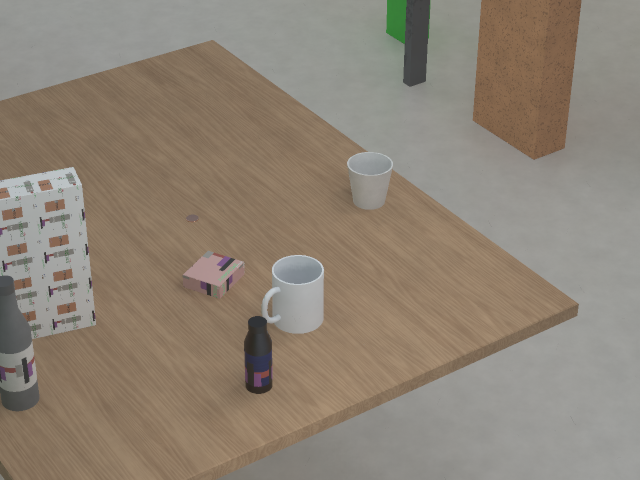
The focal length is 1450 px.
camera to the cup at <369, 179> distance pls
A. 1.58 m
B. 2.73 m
B.
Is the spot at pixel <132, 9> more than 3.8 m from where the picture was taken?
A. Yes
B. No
A.
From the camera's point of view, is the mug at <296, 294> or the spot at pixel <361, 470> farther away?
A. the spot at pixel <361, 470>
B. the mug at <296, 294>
A.
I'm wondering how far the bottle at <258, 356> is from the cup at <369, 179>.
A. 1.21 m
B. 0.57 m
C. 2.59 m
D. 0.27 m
B.
